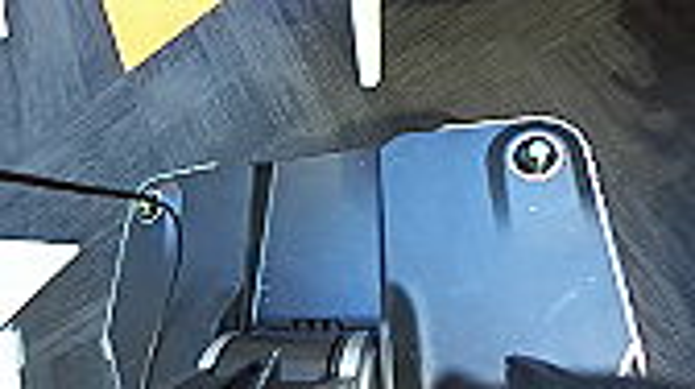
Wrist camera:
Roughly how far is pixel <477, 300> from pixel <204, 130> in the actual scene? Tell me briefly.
From pixel <477, 300> to pixel <204, 130> it is 78.3 cm.
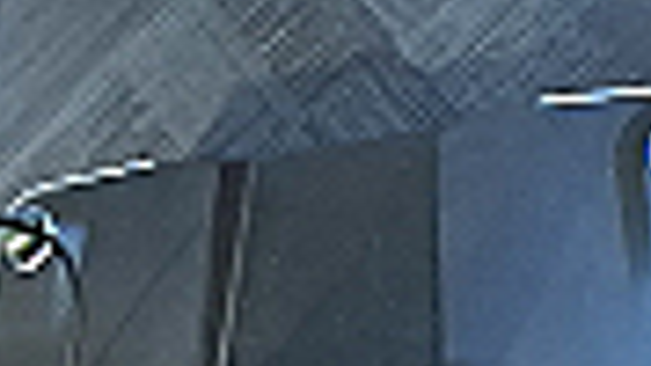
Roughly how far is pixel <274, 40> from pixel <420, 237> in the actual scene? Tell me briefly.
From pixel <274, 40> to pixel <420, 237> it is 48.8 cm.
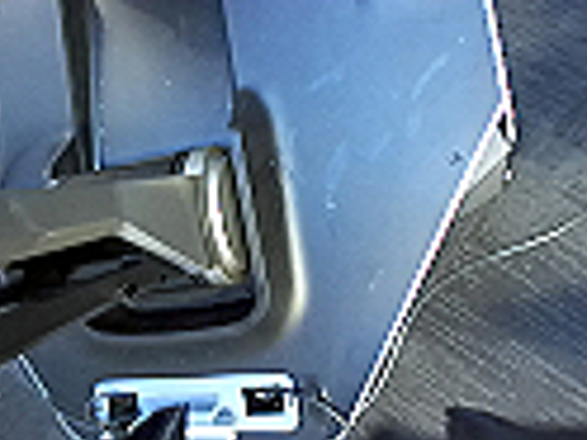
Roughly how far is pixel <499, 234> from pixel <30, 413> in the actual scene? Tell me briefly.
From pixel <499, 234> to pixel <30, 413> it is 99.4 cm.
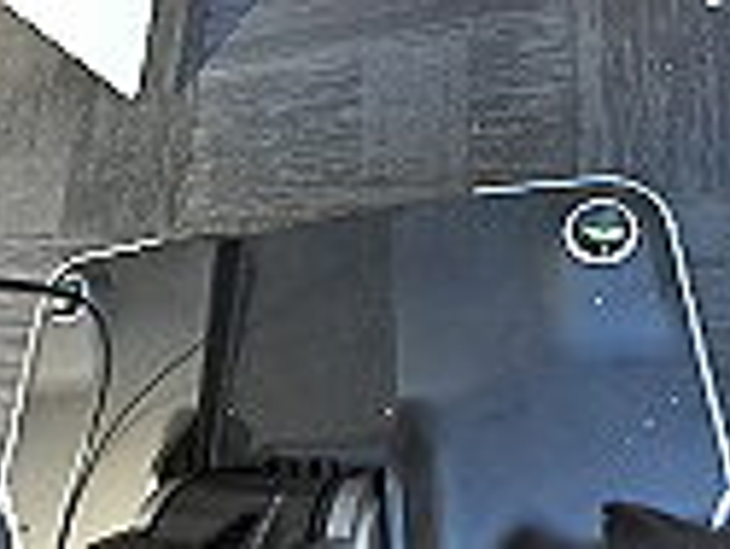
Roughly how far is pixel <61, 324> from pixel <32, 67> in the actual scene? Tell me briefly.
From pixel <61, 324> to pixel <32, 67> it is 80.1 cm.
